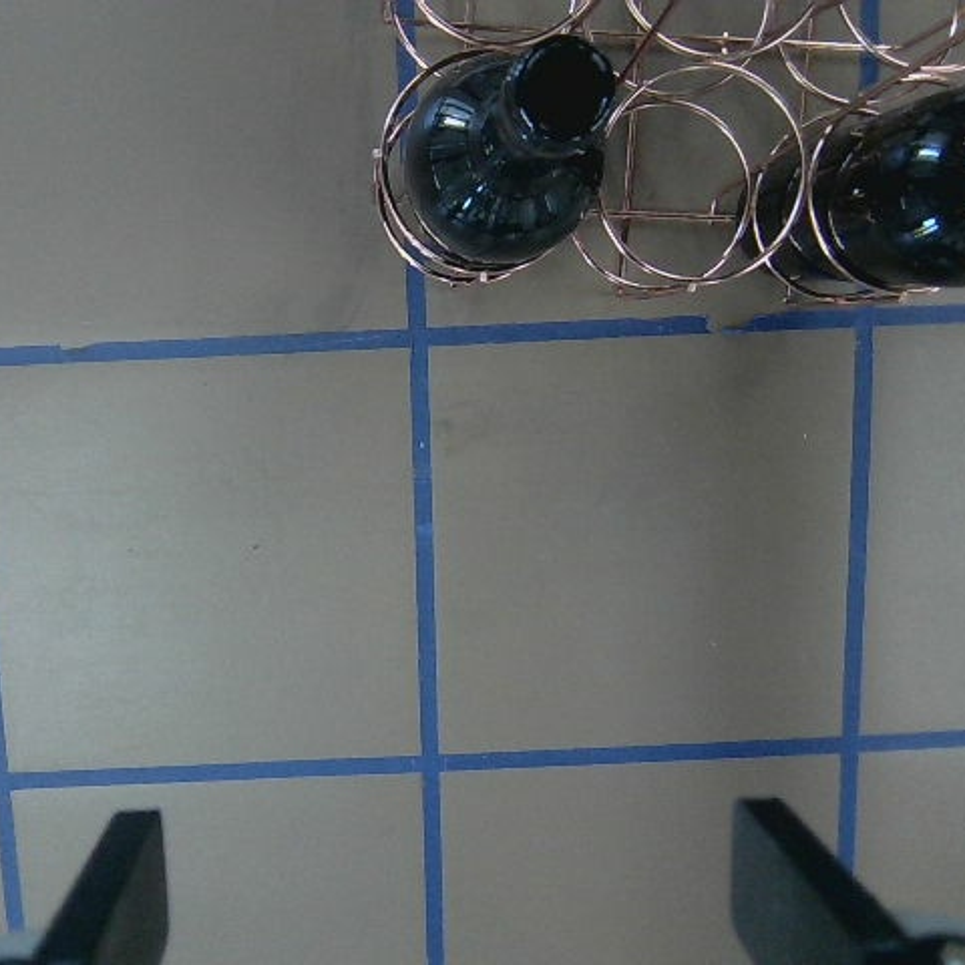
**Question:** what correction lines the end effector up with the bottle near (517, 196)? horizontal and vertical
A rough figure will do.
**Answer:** Right by 1 inch and up by 5 inches.

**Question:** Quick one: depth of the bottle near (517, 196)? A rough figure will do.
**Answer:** Roughly 12 inches.

